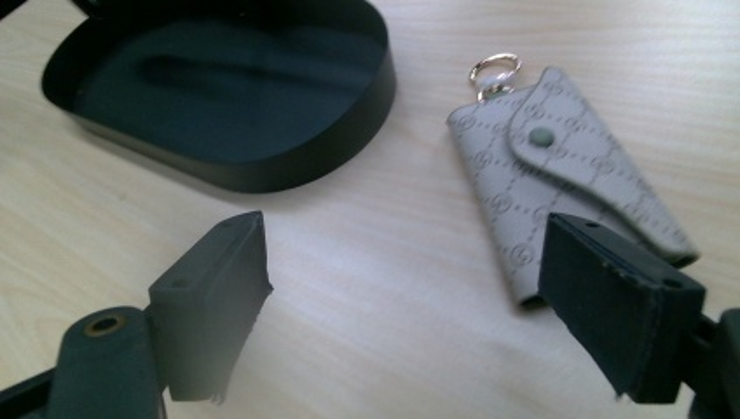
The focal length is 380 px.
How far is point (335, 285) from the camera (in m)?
0.18
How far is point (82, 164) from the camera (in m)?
0.27
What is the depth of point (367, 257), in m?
0.18
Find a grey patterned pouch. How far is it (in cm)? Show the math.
Position in the image: (550, 164)
Edges: (487, 218), (629, 161)
Span in the image = sqrt((629 - 487)^2 + (218 - 161)^2) = 153 px
Actual span: about 6.1 cm
Distance from the camera = focal length * actual span / span in the image = 380 * 6.1 / 153 = 15.2 cm
